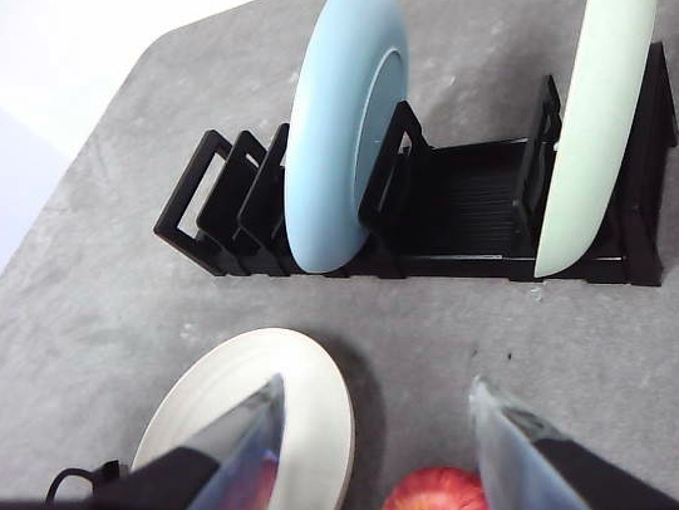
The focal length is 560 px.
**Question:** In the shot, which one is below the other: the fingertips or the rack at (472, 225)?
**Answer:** The fingertips.

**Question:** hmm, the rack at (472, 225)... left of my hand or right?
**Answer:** Right.

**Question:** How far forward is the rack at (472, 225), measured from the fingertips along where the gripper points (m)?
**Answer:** 0.295 m.

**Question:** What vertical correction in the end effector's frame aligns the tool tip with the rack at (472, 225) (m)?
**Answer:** Down: 0.039 m.

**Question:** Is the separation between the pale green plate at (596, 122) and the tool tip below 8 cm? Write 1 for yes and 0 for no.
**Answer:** 0

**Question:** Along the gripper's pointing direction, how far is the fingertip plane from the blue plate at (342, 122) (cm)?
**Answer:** 20.5 cm.

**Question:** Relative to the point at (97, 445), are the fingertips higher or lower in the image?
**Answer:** Higher.

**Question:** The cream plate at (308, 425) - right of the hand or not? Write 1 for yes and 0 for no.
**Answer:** 0

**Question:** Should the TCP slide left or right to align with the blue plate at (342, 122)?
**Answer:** Left.

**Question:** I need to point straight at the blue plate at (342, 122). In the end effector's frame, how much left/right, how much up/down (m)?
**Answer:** Left: 0.020 m, up: 0.043 m.

